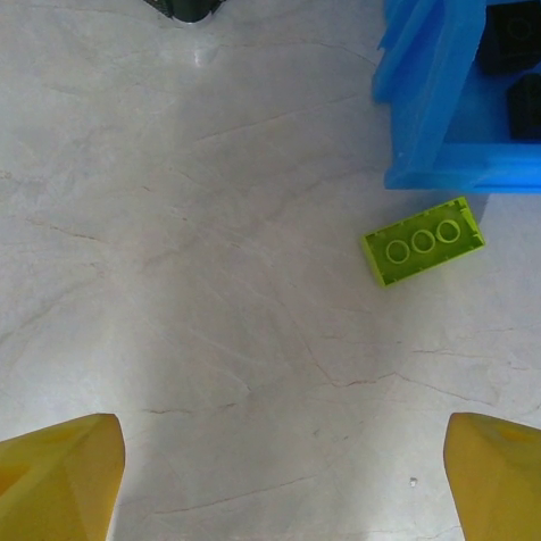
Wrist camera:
At its longest, the lime green lego located at (439,234) measures roughly 66 millimetres.
The breadth of the lime green lego located at (439,234) is about 30 millimetres.
